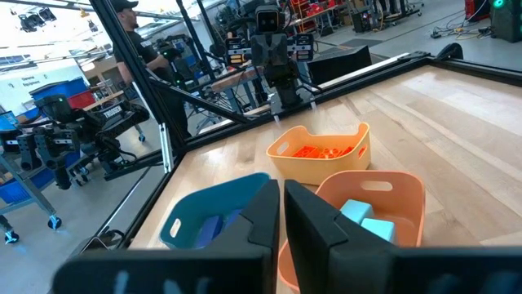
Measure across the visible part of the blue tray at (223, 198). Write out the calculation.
Actual span ≈ 14.4 cm
Edge pixels: (163, 242), (247, 175)
Span in the image = sqrt((247 - 163)^2 + (242 - 175)^2) = 107 px
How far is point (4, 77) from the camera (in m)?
3.73
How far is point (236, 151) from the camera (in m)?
0.65
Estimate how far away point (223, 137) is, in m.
0.78
